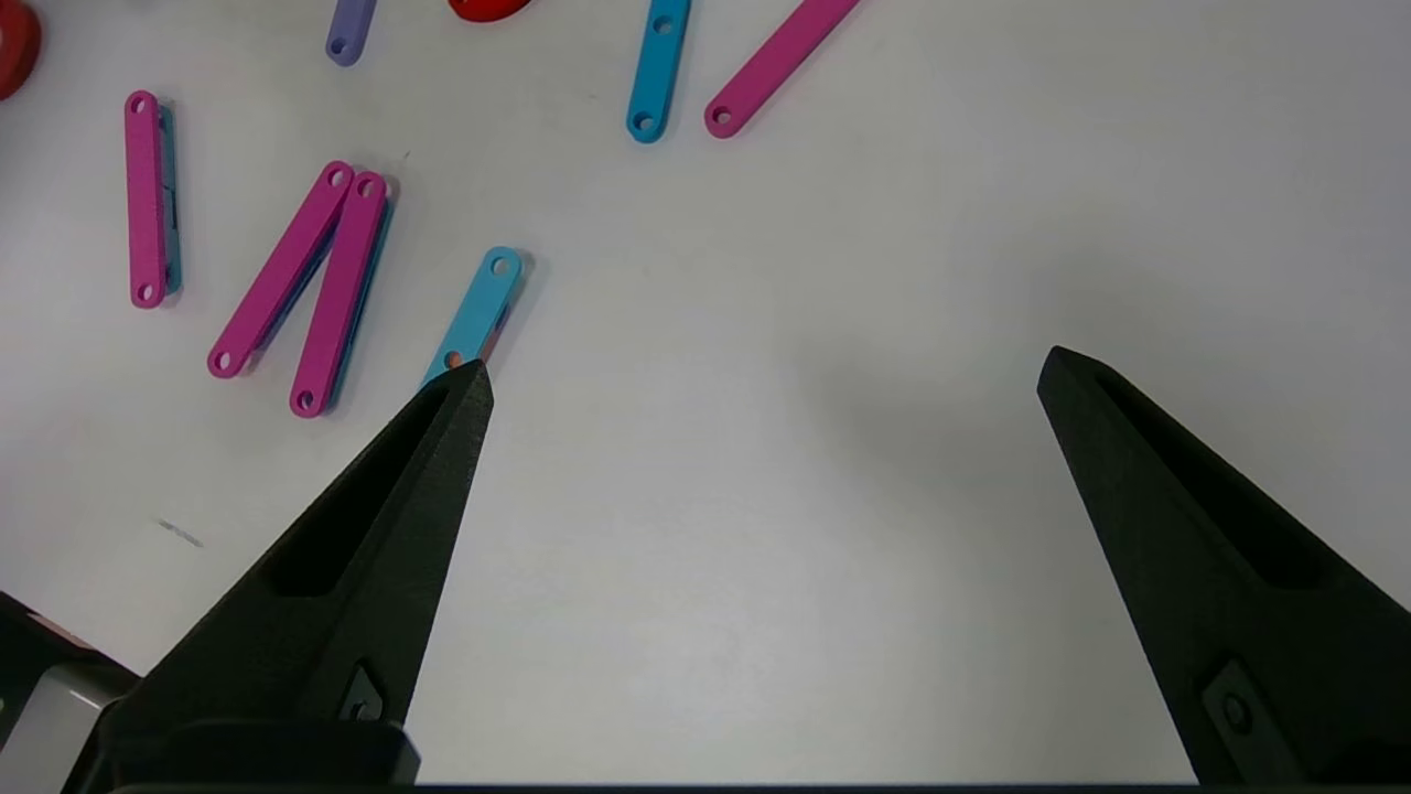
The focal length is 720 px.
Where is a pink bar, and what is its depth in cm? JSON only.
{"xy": [335, 310], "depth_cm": 35.7}
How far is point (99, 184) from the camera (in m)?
0.419
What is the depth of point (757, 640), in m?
0.301
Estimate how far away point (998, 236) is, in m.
0.306
